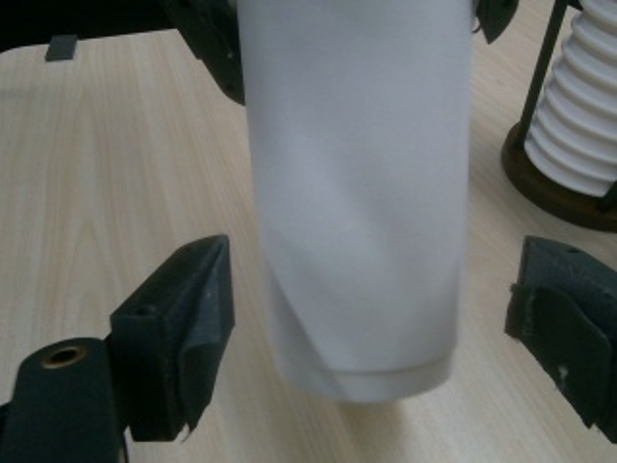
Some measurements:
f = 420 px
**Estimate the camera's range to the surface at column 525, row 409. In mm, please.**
164 millimetres

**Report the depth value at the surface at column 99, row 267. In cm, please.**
21.5 centimetres

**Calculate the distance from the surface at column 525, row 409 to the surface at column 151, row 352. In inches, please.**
6.3 inches

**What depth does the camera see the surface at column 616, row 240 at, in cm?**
22.5 centimetres

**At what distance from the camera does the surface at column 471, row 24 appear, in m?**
0.098 metres

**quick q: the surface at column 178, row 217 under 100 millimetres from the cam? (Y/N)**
N

